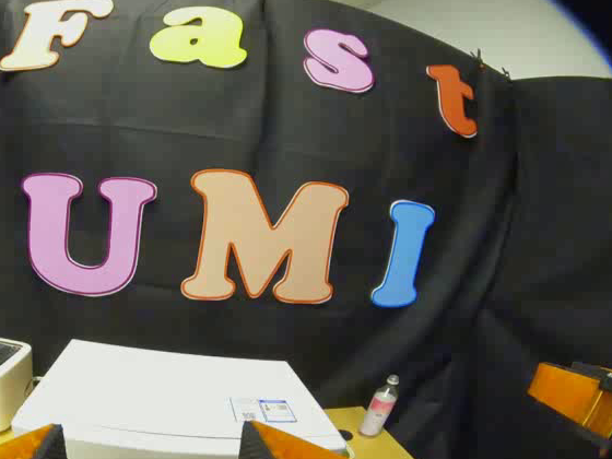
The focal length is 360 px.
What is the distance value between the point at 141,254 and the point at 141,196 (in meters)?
0.138

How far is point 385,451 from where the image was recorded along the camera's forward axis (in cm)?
65.0

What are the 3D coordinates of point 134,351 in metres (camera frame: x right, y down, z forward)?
(-0.255, 0.217, 0.461)

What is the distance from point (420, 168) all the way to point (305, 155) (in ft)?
0.996

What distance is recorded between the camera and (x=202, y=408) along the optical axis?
0.356 metres

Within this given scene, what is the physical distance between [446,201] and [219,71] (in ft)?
2.171

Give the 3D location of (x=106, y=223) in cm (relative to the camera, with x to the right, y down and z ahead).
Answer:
(-40.4, -2.2, 63.2)

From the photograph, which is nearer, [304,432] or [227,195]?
[304,432]

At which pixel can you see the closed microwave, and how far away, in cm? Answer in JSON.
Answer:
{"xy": [165, 440], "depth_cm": 27.2}

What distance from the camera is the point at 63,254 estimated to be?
0.598m

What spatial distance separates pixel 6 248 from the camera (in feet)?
1.798

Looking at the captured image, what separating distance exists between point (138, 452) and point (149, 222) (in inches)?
20.49

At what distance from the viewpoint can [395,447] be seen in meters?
0.672

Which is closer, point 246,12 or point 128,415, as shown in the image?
point 128,415

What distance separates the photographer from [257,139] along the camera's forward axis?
75.6cm

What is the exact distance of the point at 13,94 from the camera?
559 millimetres

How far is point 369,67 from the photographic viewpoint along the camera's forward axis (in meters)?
0.846
